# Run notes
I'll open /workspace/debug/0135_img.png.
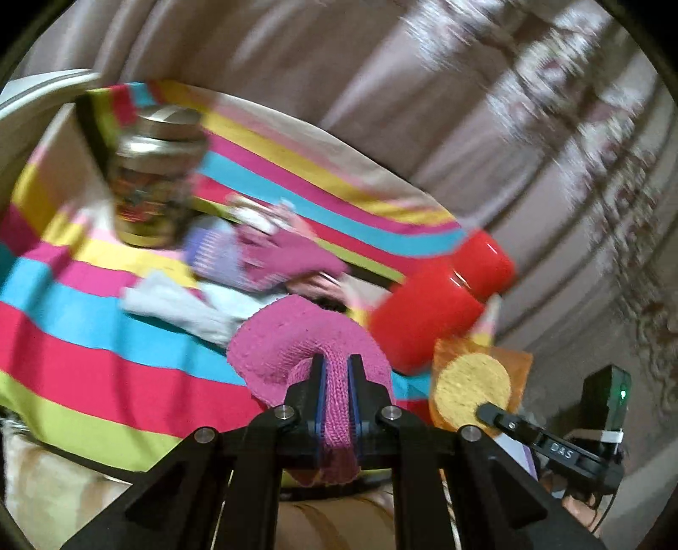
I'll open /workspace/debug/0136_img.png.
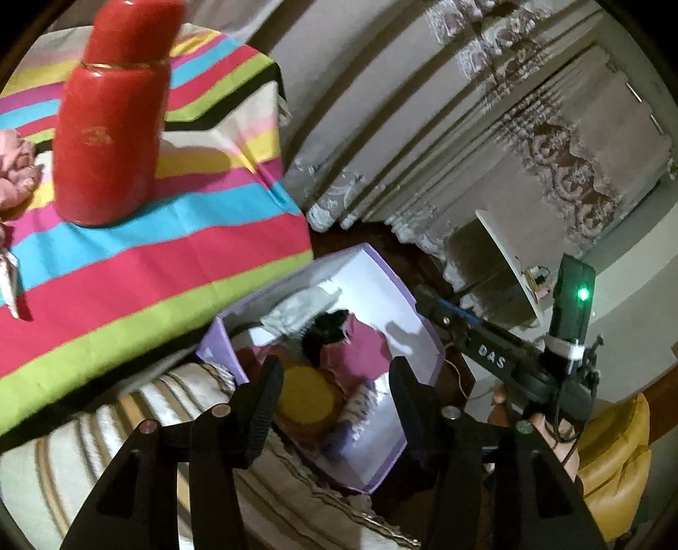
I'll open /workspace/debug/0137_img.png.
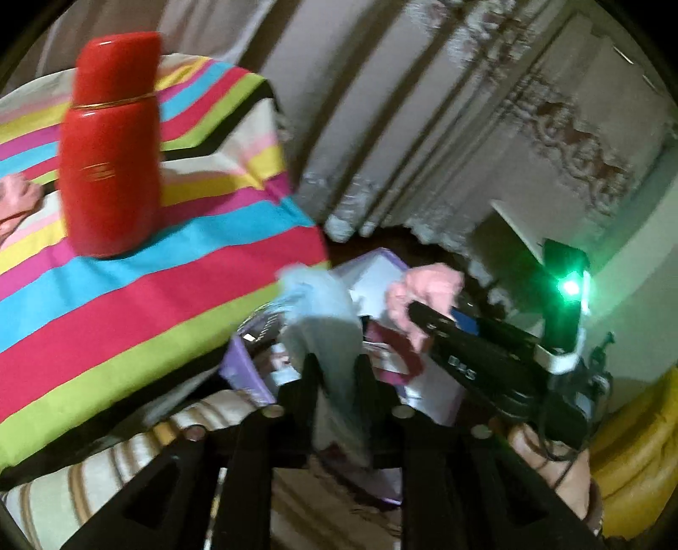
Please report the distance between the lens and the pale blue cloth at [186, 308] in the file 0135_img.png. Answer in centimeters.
Approximately 24.3 cm.
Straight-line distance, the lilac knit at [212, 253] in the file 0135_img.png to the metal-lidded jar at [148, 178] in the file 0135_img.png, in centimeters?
Approximately 12.1 cm.
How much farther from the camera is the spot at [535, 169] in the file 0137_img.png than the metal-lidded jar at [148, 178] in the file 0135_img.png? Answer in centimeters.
89.0 cm.
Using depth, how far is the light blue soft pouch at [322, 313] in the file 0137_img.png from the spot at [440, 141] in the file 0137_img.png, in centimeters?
Approximately 131.9 cm.
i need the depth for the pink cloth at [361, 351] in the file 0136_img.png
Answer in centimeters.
Approximately 36.8 cm.
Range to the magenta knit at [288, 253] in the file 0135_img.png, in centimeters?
Approximately 31.8 cm.
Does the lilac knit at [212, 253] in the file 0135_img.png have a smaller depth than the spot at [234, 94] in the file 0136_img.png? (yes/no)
Yes.
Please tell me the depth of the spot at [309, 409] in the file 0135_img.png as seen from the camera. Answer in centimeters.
Approximately 7.9 cm.
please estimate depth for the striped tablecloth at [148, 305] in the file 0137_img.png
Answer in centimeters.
Approximately 20.8 cm.
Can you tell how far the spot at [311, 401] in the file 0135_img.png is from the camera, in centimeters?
Approximately 8.3 cm.
